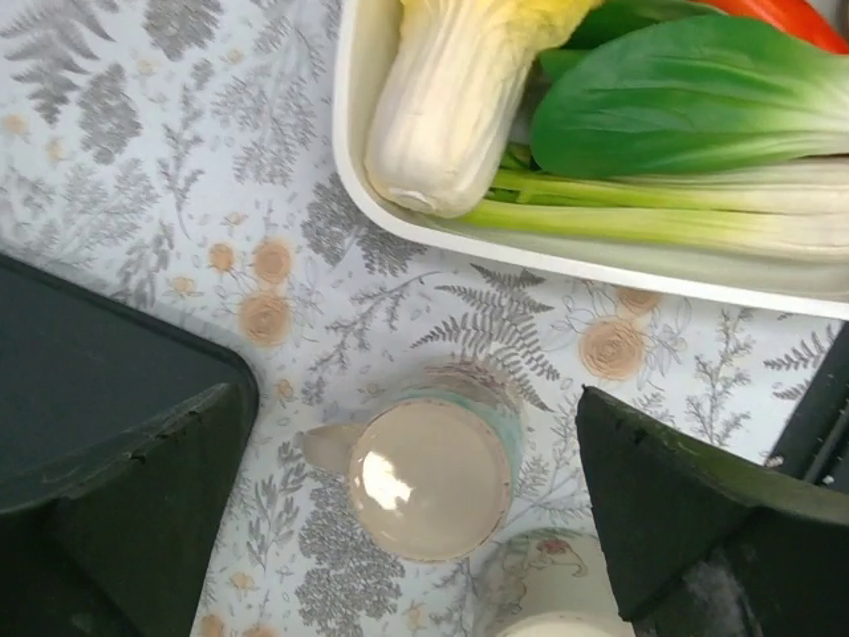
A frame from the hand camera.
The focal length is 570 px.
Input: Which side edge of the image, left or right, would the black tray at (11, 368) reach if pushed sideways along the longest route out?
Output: right
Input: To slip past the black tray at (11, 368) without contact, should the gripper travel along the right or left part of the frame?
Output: right
